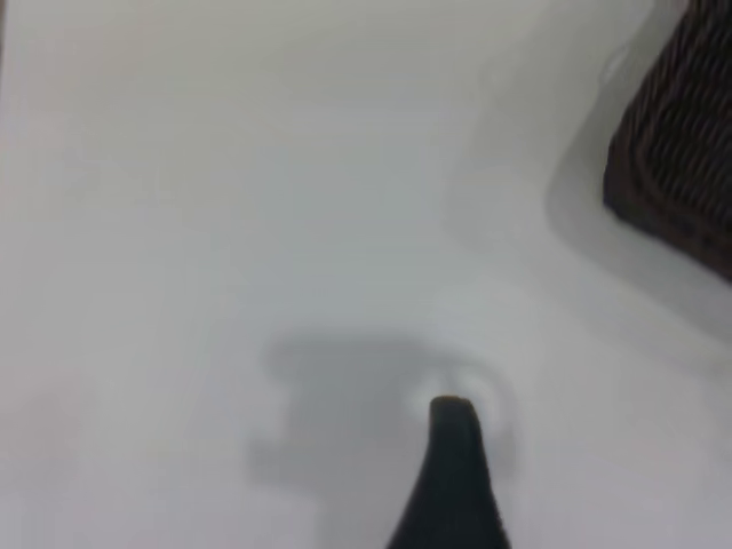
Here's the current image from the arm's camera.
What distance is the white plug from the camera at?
Not in this picture.

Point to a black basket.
x=679, y=170

